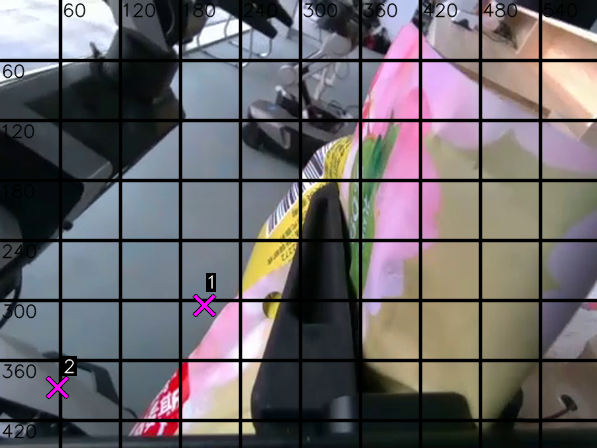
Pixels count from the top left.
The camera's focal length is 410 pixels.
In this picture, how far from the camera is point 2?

0.86 meters

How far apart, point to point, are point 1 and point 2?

0.54 meters

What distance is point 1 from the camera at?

1.36 meters

